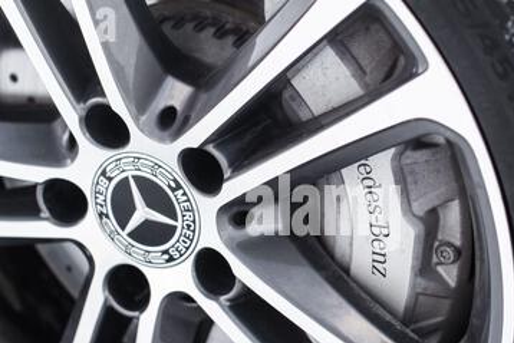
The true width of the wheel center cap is 7.5 centimetres.
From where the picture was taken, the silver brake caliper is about 101.7 centimetres away.
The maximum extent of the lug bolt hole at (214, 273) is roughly 3.1 centimetres.
